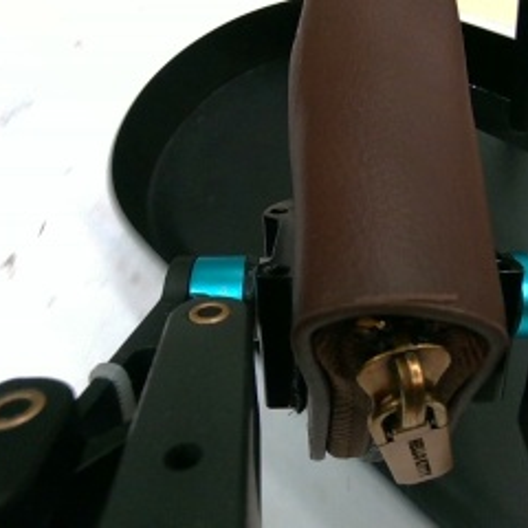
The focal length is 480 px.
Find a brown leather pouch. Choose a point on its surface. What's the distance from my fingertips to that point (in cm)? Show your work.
Where the fingertips would meet: pixel (369, 300), depth ≈ 11.2 cm
Brown leather pouch: pixel (394, 265), depth ≈ 7.0 cm
Ahead = object depth - fingertip depth = 7.0 - 11.2 = -4.2 cm
Right of the fingertips ≈ 0.0 cm
Down from the fingertips ≈ -0.8 cm
Total distance = sqrt(ahead^2 + right^2 + down^2) = sqrt((-4.2)^2 + 0.0^2 + (-0.8)^2) = 4.3 cm
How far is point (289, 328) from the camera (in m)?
0.088
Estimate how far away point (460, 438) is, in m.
0.145
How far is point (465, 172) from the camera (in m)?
0.081
